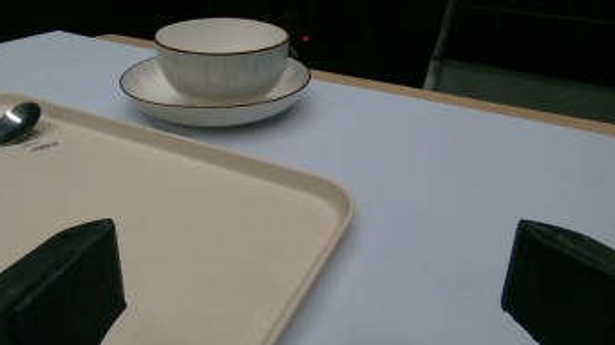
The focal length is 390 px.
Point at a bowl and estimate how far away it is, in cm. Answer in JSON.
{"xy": [221, 55], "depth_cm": 29.9}
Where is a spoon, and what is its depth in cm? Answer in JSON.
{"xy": [17, 121], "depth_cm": 31.7}
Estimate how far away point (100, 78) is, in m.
0.46
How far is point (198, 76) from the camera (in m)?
0.31
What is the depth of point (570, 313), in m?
0.08
